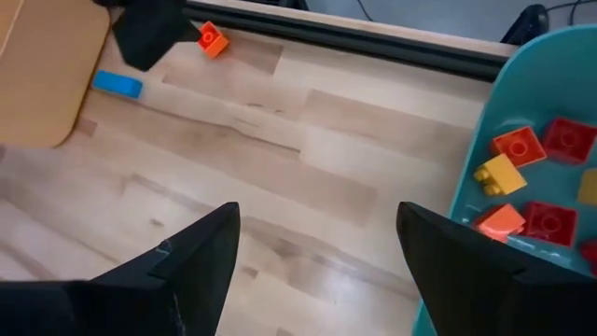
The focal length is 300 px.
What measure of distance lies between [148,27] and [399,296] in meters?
0.33

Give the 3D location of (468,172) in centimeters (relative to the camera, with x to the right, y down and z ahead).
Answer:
(16.6, 0.6, 29.4)

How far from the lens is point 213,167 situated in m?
0.38

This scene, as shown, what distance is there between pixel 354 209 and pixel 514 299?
10.63 inches

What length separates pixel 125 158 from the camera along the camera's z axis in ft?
1.40

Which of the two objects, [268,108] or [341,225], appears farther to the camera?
[268,108]

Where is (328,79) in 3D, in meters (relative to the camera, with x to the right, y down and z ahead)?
(0.036, -0.102, 0.358)

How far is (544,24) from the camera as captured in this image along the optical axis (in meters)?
0.26

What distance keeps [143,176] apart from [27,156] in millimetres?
238

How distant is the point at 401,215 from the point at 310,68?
295 mm

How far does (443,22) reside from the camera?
1.17 m

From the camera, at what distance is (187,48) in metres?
0.43

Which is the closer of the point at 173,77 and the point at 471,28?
the point at 173,77

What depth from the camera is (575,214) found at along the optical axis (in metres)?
0.26

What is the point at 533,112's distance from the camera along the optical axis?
27.6cm

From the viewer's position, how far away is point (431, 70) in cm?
32.5

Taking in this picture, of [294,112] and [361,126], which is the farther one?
[294,112]

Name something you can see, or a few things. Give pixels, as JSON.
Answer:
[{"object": "teal bin", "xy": [485, 131]}]
